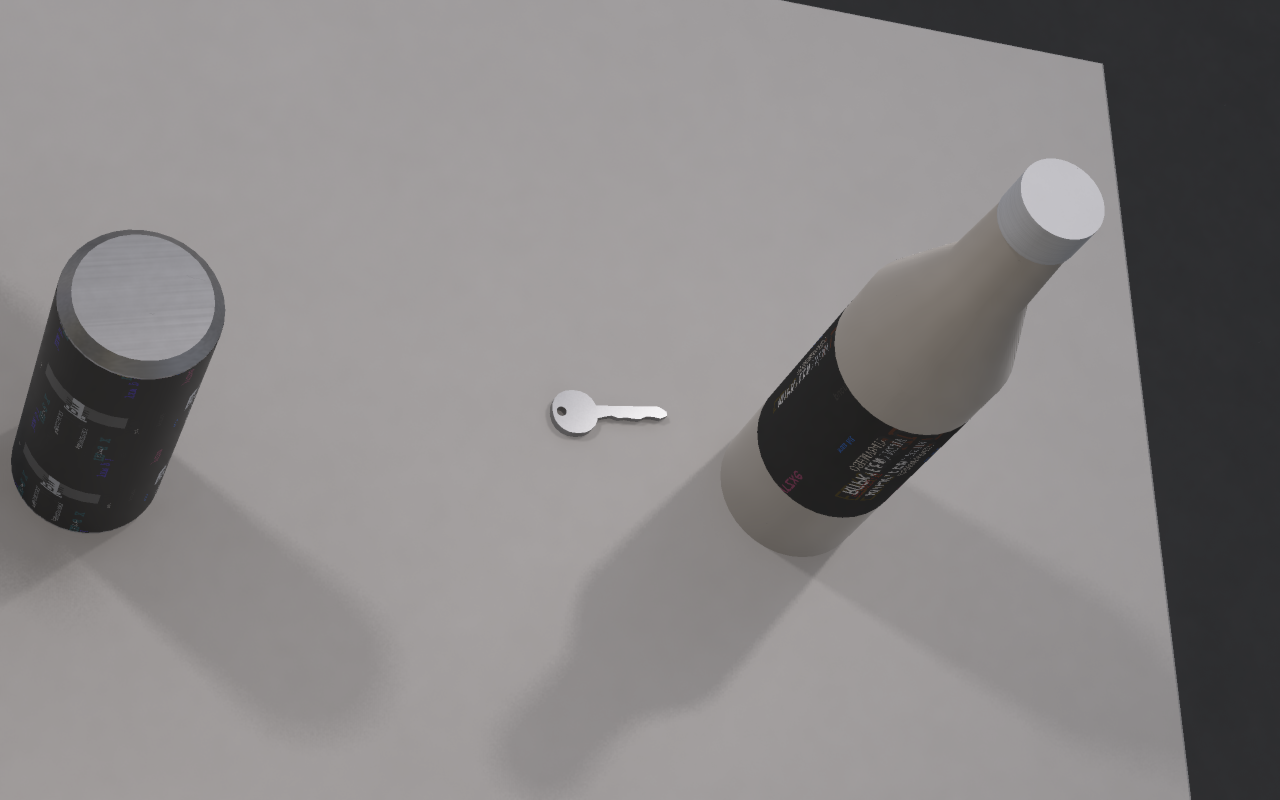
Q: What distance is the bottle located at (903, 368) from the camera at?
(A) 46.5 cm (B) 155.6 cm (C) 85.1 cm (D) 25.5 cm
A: (C) 85.1 cm
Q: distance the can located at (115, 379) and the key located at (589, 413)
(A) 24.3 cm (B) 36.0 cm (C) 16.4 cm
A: (A) 24.3 cm
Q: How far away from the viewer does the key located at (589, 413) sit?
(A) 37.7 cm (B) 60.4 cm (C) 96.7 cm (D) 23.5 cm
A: (C) 96.7 cm
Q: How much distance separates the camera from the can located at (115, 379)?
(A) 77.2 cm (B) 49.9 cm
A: (A) 77.2 cm
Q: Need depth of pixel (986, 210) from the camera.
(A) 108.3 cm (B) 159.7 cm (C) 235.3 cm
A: (A) 108.3 cm
